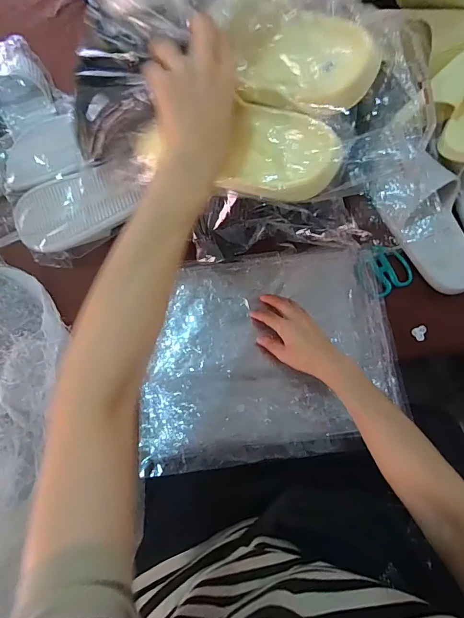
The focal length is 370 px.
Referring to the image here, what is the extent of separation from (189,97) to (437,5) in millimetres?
621

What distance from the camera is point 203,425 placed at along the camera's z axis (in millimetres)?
562

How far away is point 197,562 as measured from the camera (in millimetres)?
458

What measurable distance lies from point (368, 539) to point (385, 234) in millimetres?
430

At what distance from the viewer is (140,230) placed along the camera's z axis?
305mm

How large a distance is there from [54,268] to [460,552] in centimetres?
67.1

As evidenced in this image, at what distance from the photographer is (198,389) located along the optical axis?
58.2 centimetres

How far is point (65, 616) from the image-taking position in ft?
0.566

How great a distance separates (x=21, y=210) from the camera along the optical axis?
0.629 m

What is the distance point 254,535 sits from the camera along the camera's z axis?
0.466 meters

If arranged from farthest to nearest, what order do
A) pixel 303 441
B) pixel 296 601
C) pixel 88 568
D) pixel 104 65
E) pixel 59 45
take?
pixel 59 45 → pixel 303 441 → pixel 104 65 → pixel 296 601 → pixel 88 568

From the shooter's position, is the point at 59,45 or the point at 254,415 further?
the point at 59,45

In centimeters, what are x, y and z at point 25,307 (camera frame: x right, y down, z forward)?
(-34.2, -0.2, 62.1)

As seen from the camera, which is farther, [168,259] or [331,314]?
[331,314]

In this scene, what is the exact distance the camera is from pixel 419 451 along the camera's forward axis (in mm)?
424

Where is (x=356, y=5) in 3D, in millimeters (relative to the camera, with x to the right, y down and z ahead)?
(258, -630, 778)

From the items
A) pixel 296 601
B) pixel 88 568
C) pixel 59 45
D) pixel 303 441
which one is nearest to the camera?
pixel 88 568

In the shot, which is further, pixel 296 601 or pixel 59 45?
pixel 59 45

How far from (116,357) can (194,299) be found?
34.6 centimetres

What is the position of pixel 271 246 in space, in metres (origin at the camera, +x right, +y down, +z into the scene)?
(0.066, -0.104, 0.629)

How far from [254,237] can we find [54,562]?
0.475 m

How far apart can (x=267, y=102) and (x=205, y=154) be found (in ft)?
0.272

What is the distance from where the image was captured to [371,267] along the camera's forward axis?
0.630 metres
